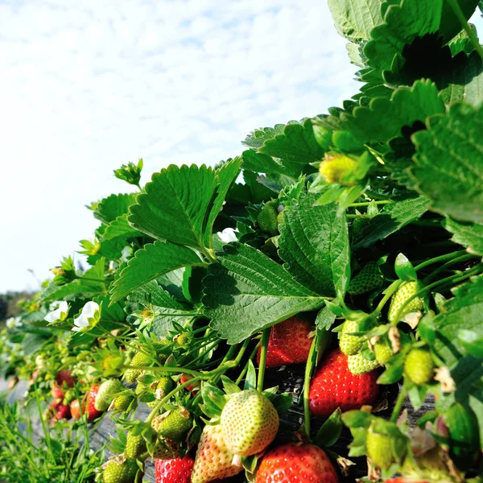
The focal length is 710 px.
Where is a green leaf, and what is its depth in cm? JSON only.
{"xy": [251, 293], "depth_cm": 36.6}
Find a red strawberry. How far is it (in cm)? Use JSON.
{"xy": [340, 386], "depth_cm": 34.2}
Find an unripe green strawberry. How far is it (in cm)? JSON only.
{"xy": [249, 423], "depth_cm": 32.0}
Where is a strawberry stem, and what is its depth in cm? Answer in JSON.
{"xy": [310, 369], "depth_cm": 35.1}
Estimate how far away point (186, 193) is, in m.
0.39
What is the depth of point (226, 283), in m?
0.37
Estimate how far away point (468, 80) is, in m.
0.31
